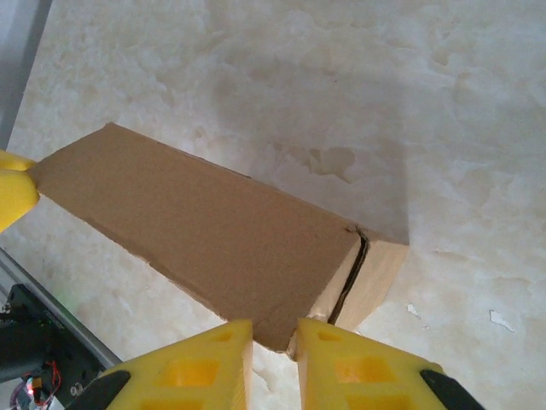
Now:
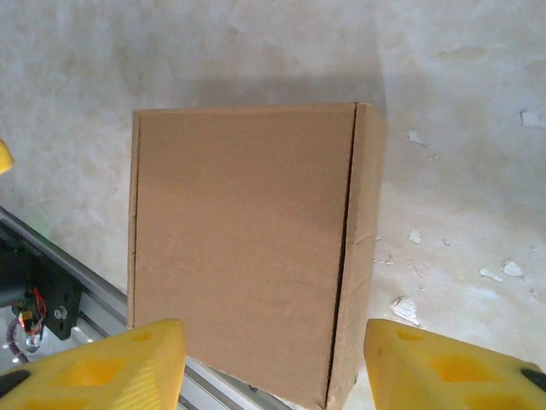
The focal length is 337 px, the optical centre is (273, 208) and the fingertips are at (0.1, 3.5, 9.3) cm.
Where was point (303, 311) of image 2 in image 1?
out of view
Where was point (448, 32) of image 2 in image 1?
[441, 239]
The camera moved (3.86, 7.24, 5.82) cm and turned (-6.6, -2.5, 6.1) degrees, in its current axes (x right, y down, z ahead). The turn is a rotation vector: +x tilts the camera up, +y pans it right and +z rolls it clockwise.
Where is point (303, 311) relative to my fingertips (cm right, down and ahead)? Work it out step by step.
In image 1: out of view, so can't triangulate
Estimated depth ≈ 16.7 cm
Right of the camera = (x - centre x) × depth / focal length = (303 - 273) × 16.7 / 337 = 1.5 cm
Down from the camera = (y - centre y) × depth / focal length = (311 - 208) × 16.7 / 337 = 5.1 cm
From the fingertips = (right, down, depth) - fingertips = (1.5, 5.1, 16.7) - (0.1, 3.5, 9.3) = (1.4, 1.6, 7.4) cm
Between the fingers? no
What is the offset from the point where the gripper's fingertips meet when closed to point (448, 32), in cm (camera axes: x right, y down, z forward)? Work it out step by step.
In image 1: (441, 239)
Lens distortion: small
Without the rotation = (441, 239) rotated by (6.6, 2.5, -6.1) degrees = (460, 181)
Shift in y = 181 - 32 = 149 px
Pixels from centre = 181 - 208 = -27 px
Depth = (focal length × move down - pixels from centre × move ahead) / shift = (337 × 7.24 - (-27) × 5.82) / 149 = (2439.88 - (-157.14)) / 149 = 2597.02 / 149 = 17.4 cm
Right of the camera ≈ 9.2 cm
Down from the camera ≈ -9.2 cm
From the fingertips = (right, down, depth) - fingertips = (9.2, -9.2, 17.4) - (0.1, 3.5, 9.3) = (9.1, -12.7, 8.1) cm
Between the fingers? no
